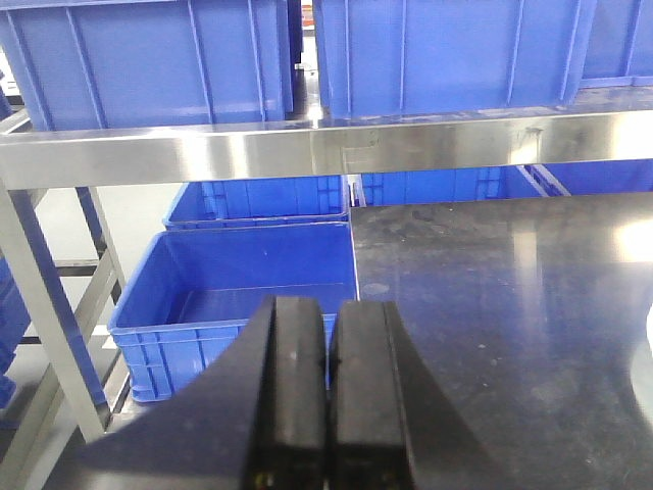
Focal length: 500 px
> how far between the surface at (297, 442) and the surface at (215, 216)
142.8 centimetres
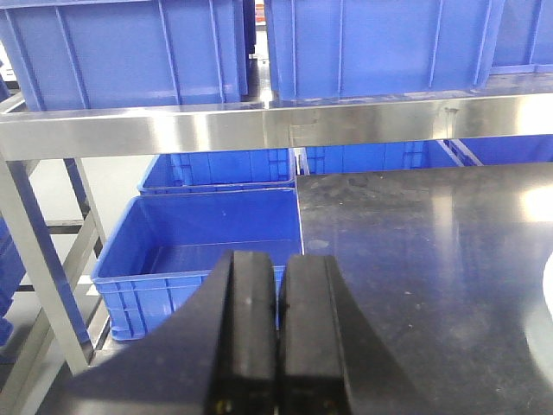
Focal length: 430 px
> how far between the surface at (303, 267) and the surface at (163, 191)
106.3 centimetres
